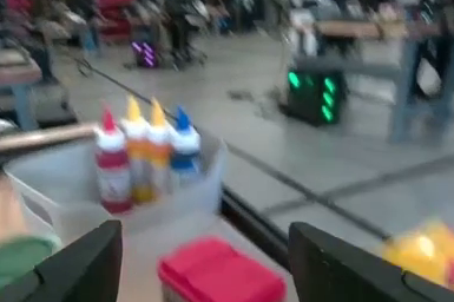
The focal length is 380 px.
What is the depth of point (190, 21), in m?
5.954
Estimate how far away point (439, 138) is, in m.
3.047
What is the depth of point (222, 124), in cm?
369.2
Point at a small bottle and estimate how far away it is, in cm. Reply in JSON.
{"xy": [112, 162], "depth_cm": 40.7}
